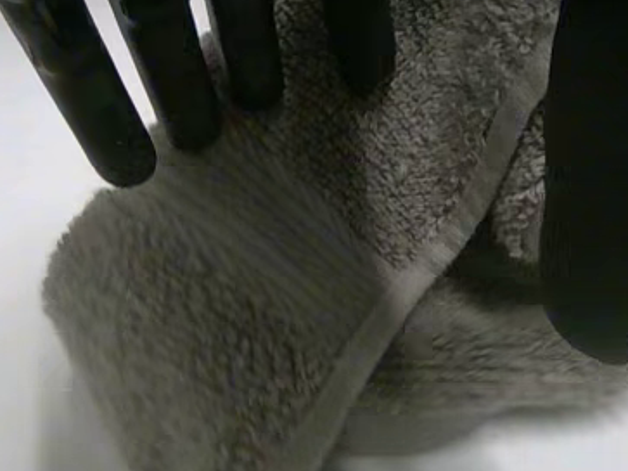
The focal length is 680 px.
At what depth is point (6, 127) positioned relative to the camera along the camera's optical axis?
37.8 centimetres

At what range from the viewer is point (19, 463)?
18.6 centimetres

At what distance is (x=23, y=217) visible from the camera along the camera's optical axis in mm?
294

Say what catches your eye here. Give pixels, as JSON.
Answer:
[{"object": "hem", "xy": [386, 317]}]

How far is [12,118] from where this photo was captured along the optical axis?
386mm

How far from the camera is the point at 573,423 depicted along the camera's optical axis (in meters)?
0.17

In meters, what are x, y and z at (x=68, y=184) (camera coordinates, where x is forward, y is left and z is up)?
(0.311, 0.110, 0.023)

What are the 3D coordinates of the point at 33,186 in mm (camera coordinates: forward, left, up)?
(315, 127, 22)

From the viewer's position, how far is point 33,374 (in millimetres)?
213

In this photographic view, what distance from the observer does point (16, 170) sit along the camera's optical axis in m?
0.33

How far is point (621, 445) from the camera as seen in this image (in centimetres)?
16.7
